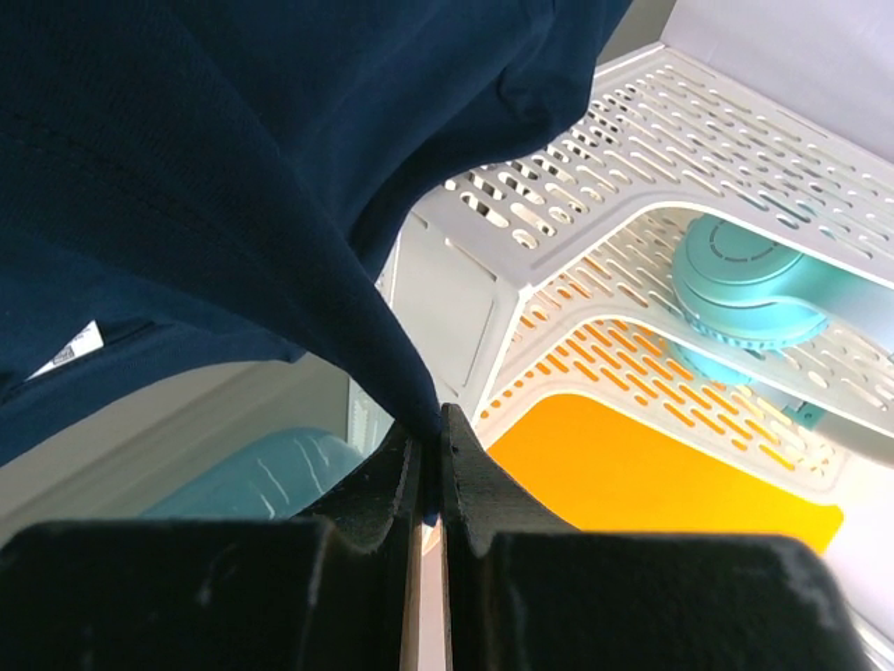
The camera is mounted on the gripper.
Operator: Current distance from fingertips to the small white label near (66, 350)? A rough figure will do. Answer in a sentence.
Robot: The small white label near (66, 350) is located 0.12 metres from the end effector's fingertips.
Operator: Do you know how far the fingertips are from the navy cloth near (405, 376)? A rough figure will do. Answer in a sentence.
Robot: Measured from the fingertips, the navy cloth near (405, 376) is 0.02 metres away.
